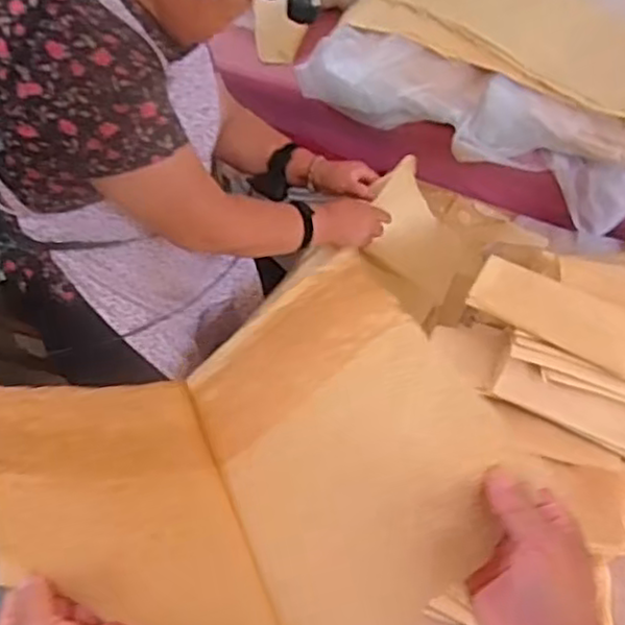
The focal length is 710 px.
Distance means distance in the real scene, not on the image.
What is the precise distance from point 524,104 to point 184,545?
1.113 m

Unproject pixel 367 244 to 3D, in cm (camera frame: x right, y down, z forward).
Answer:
(9.9, -11.9, 127.0)

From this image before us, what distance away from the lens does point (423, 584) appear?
1.449 feet

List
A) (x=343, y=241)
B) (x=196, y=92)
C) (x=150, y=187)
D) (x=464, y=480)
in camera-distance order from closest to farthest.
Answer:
(x=464, y=480) < (x=150, y=187) < (x=196, y=92) < (x=343, y=241)

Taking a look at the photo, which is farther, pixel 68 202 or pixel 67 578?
pixel 68 202

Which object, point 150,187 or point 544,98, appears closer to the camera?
point 150,187

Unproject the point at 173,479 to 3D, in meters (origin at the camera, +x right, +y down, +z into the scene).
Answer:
(-0.086, 0.104, 0.431)

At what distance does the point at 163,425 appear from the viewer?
430mm

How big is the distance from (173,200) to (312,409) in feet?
2.178

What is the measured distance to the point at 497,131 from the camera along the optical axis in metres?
1.335

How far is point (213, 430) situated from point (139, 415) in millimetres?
45

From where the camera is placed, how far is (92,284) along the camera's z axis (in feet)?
3.692

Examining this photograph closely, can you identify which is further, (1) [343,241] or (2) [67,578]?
(1) [343,241]

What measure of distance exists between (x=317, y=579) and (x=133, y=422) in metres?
0.155

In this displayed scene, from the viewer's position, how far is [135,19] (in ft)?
3.360

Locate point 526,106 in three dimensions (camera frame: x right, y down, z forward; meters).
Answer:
(0.389, -0.371, 1.307)

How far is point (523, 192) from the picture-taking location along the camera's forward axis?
1414 millimetres

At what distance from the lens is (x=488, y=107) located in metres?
1.330

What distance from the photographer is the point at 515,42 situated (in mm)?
1347

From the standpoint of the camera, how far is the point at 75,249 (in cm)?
112.9

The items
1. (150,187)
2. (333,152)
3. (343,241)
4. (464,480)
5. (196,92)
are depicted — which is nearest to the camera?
(464,480)

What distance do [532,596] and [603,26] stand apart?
1.143m

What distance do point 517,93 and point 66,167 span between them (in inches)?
31.42
